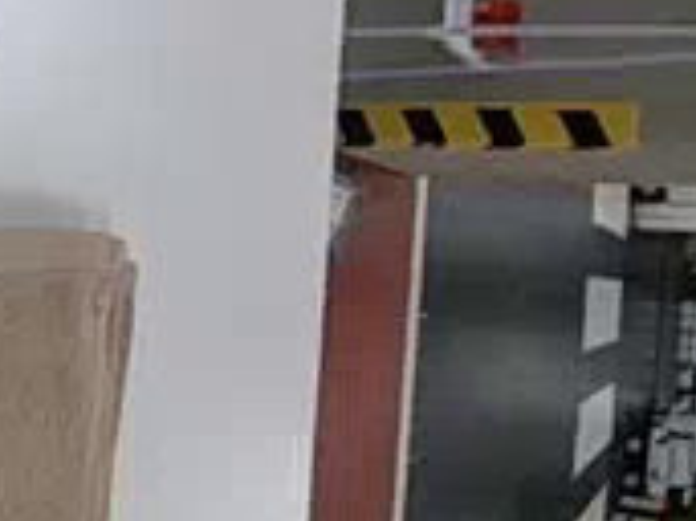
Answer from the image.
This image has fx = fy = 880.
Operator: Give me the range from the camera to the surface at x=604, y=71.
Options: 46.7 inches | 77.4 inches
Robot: 77.4 inches
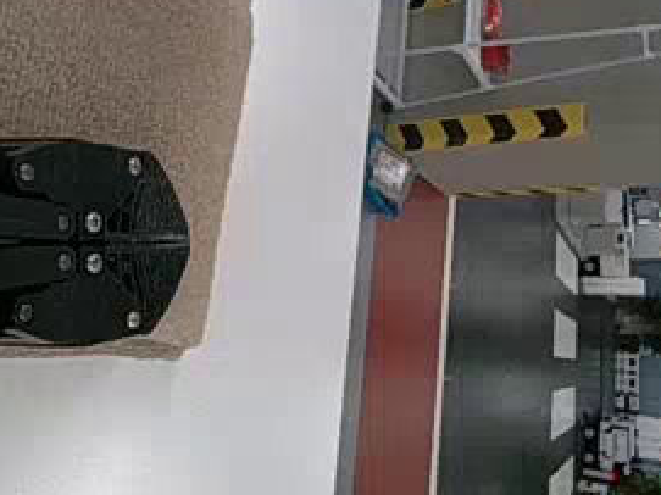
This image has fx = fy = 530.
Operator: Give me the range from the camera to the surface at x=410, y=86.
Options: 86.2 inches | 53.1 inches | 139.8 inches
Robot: 86.2 inches
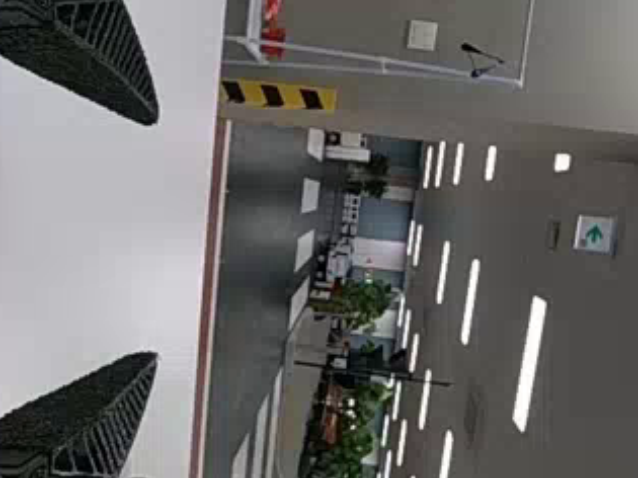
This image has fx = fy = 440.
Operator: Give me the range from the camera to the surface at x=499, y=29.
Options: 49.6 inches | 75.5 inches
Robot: 75.5 inches
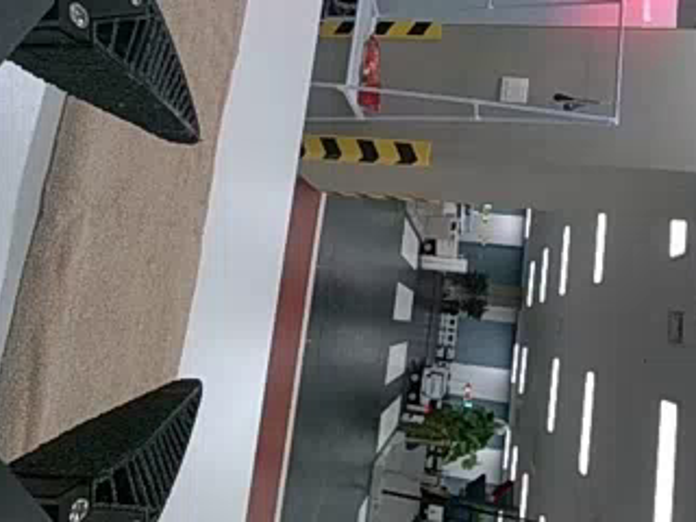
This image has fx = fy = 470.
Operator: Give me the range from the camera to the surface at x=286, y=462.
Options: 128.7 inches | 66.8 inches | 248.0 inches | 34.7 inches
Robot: 128.7 inches
